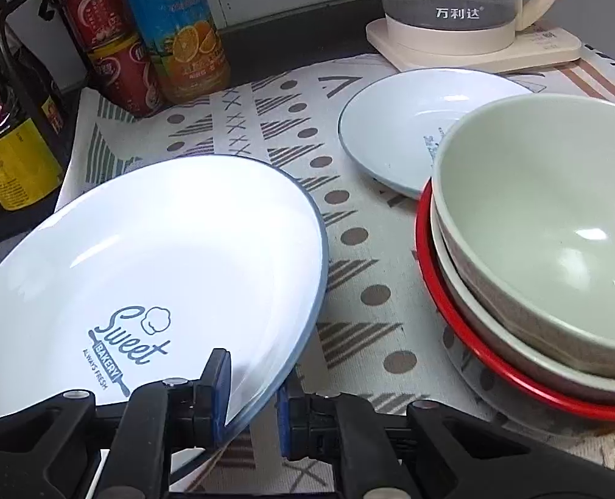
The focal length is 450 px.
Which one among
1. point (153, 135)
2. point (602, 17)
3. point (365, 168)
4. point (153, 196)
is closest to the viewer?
point (153, 196)

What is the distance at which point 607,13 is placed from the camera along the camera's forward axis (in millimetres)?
587

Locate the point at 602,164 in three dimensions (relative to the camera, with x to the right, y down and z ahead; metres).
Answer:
(0.156, -0.044, 0.198)

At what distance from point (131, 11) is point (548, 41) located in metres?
0.44

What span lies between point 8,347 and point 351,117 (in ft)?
0.92

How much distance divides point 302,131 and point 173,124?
0.14m

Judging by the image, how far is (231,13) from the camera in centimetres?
48.8

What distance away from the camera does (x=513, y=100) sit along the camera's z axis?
197 millimetres

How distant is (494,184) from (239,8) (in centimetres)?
41.8

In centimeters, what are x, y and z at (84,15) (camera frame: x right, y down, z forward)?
(-22.3, -24.6, 38.2)

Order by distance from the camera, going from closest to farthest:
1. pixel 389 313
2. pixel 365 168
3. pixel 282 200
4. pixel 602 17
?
pixel 282 200 < pixel 389 313 < pixel 365 168 < pixel 602 17

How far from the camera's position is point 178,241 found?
211mm

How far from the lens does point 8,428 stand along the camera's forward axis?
68 millimetres

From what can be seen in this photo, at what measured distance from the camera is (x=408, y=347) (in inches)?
9.26

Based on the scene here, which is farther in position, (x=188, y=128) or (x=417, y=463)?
(x=188, y=128)

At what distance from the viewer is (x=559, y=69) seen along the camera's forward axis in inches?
15.70

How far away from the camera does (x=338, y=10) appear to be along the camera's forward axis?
0.50 meters

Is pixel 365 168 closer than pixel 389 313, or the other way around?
pixel 389 313

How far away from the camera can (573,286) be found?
20.9cm

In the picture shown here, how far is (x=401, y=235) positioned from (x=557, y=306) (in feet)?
0.37

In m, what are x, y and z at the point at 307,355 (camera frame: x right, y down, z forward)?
(0.000, 0.057, 0.241)

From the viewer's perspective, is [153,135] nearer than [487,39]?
No

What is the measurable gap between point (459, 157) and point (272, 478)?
6.64 inches
